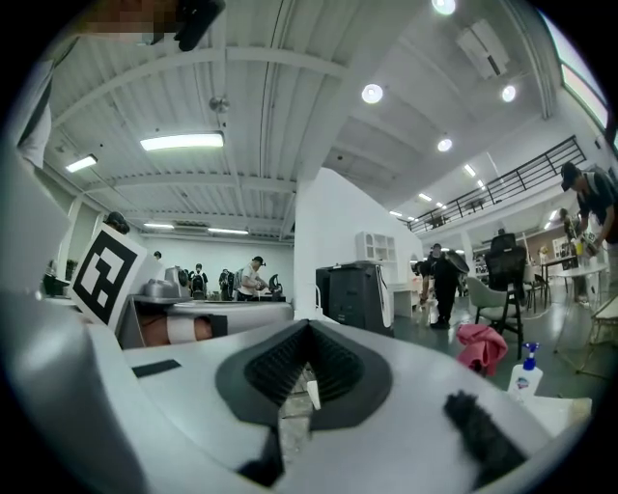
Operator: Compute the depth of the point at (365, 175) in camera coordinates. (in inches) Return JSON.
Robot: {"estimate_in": 255.0}
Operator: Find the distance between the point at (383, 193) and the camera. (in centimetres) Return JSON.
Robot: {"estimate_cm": 694.0}
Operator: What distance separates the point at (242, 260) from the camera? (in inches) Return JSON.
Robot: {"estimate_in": 157.3}
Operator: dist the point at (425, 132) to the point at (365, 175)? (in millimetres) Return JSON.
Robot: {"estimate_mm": 3277}
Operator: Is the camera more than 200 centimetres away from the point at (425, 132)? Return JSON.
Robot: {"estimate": true}
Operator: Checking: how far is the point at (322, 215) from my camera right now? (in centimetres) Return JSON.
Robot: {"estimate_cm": 284.3}
